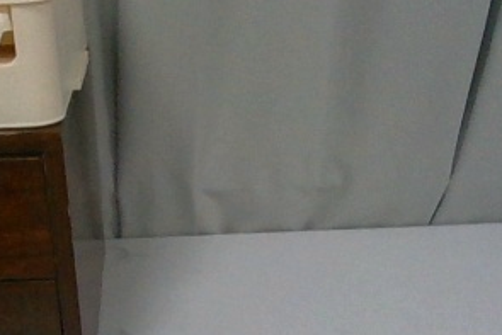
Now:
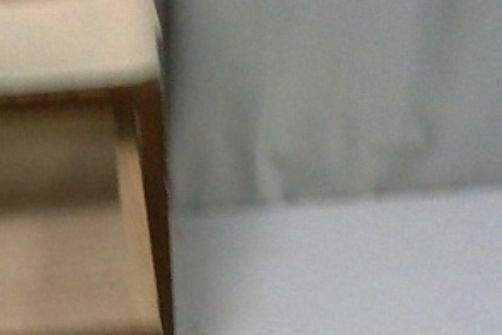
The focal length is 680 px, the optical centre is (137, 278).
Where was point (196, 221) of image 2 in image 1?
[138, 243]
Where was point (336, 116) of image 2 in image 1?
[265, 159]
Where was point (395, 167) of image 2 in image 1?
[320, 205]
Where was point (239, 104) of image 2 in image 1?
[180, 146]
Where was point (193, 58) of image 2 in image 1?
[138, 106]
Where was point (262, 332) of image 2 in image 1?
out of view
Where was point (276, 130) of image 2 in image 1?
[213, 169]
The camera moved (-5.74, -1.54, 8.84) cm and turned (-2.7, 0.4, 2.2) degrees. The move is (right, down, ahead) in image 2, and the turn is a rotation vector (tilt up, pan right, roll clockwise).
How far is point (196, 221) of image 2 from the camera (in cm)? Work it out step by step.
Same point in image 1: (138, 243)
Lens distortion: small
Corrected for the turn = (138, 243) rotated by (2.7, -0.4, -2.2) degrees = (131, 211)
Disparity in x = 131 - 196 = -65 px
Pixels from centre = 131 - 137 = -6 px
Depth = (focal length * move right - pixels from centre * move ahead) / disparity = (680 * (-5.74) - (-6) * 8.84) / (-65) = (-3903.2 - (-53.04)) / (-65) = -3850.16 / (-65) = 59.2 cm
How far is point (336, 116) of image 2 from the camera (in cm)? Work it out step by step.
Same point in image 1: (265, 159)
Lens distortion: small
Corrected for the turn = (265, 159) rotated by (2.7, -0.4, -2.2) degrees = (256, 121)
Disparity in x = 256 - 336 = -80 px
Pixels from centre = 256 - 137 = 119 px
Depth = (focal length * move right - pixels from centre * move ahead) / disparity = (680 * (-5.74) - 119 * 8.84) / (-80) = (-3903.2 - 1051.96) / (-80) = -4955.16 / (-80) = 61.9 cm
